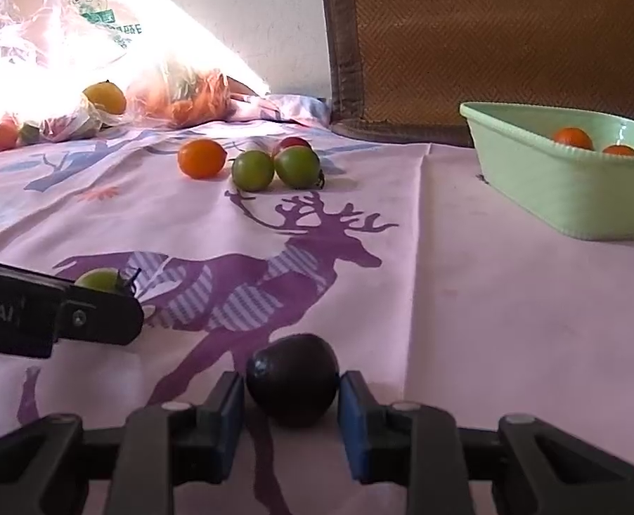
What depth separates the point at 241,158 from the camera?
0.336 meters

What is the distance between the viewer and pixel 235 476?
0.455 feet

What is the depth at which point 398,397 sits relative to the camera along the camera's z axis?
0.162 metres

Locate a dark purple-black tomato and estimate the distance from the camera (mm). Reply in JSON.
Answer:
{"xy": [292, 379], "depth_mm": 138}

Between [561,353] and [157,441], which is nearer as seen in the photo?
[157,441]

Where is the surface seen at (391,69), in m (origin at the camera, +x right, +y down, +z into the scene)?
(0.083, -0.207, 0.551)

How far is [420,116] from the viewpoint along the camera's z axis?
21.84 inches

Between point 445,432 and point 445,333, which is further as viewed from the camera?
point 445,333

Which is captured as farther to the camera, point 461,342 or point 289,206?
point 289,206

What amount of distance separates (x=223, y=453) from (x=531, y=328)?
15.0 centimetres

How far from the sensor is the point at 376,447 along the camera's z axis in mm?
96

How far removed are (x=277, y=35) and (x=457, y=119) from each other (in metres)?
0.230

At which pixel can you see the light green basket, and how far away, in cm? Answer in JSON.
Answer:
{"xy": [603, 197], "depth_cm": 25.3}

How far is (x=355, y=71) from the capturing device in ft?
1.854

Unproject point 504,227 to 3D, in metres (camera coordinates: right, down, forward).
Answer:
(0.108, -0.017, 0.288)

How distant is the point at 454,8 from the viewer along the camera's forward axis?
502 millimetres

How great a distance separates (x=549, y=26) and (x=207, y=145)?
381 mm

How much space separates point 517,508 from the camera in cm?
6.9

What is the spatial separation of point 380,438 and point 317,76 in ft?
1.814
